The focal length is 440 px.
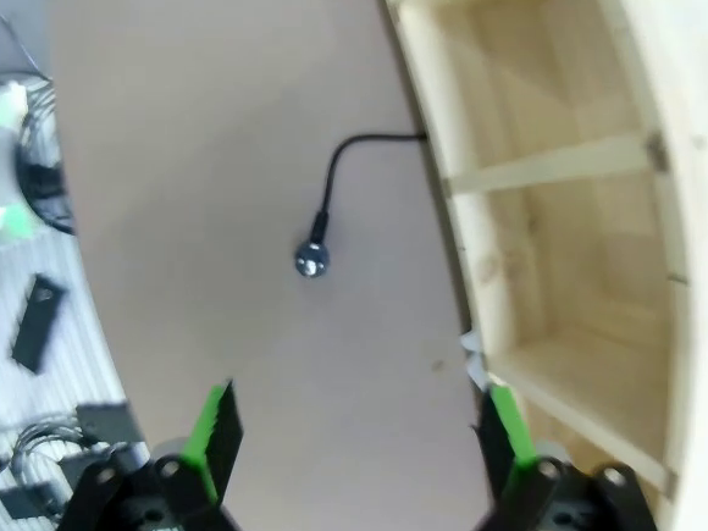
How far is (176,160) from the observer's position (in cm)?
43.7

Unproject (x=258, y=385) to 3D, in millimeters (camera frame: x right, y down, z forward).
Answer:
(-107, 134, 473)

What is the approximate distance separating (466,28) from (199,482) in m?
0.47

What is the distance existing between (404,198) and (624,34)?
33.3cm

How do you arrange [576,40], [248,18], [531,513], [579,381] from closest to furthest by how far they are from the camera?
1. [531,513]
2. [579,381]
3. [576,40]
4. [248,18]

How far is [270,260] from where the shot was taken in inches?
18.29

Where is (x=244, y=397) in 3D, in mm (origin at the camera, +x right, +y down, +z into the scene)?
(-122, 148, 471)

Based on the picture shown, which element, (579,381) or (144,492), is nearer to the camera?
(144,492)

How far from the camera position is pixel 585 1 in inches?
14.09

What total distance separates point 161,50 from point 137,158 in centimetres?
12.7

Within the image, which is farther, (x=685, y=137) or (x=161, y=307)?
(x=161, y=307)

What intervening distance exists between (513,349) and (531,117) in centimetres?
24.9

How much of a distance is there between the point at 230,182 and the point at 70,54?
26.0cm

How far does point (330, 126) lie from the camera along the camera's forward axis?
46.4 centimetres

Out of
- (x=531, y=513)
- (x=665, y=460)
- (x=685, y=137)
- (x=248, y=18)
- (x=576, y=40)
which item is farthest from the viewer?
(x=248, y=18)

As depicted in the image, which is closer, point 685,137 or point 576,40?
point 685,137

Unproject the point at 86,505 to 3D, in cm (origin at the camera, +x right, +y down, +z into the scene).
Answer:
(-5.9, 5.3, 7.4)

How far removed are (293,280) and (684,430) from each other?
0.39 meters

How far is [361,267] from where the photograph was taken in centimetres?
48.3

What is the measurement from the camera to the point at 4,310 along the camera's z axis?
52.7cm

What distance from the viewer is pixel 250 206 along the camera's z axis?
45.6 centimetres

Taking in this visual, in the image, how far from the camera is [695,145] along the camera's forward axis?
0.16 m

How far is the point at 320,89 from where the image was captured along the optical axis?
1.506 ft
